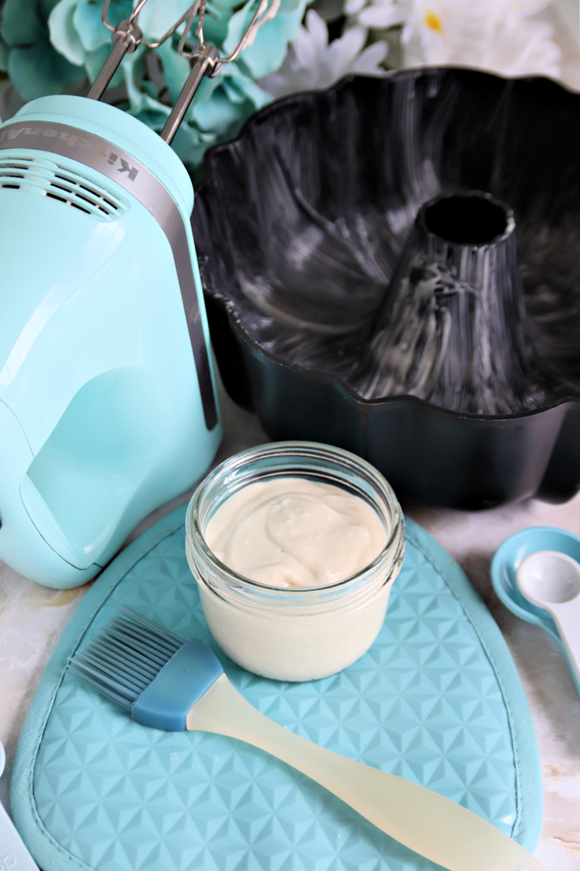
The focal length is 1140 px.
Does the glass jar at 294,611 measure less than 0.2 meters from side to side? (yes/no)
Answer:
yes
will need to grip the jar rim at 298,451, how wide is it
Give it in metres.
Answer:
~0.080 meters
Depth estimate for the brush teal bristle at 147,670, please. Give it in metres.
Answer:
~0.412 meters
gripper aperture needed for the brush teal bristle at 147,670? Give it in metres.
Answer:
~0.034 meters
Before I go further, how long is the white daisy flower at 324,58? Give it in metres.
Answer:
~0.067 meters
